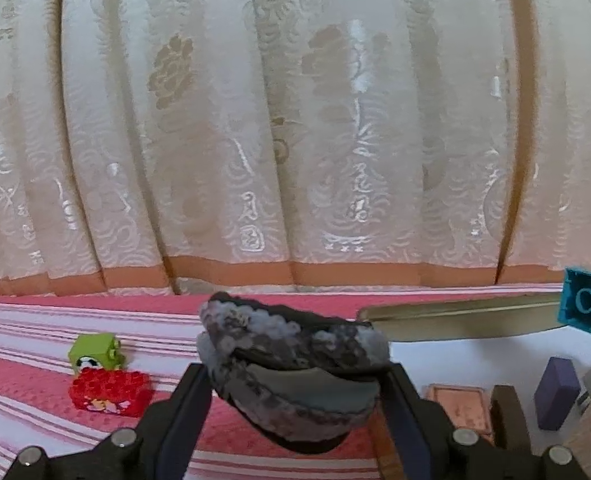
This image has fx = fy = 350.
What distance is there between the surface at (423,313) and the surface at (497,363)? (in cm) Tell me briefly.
Looks like 8.3 cm.

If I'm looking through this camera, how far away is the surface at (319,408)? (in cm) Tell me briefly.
Somewhere near 8.4 cm.

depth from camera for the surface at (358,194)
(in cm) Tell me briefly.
I'd say 36.7 cm.

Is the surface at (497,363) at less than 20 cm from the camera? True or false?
False

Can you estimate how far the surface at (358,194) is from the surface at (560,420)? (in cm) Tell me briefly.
I'd say 29.2 cm.

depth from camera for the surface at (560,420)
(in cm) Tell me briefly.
15.8 cm, roughly.

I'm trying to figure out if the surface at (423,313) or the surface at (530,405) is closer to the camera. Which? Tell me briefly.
It's the surface at (530,405).

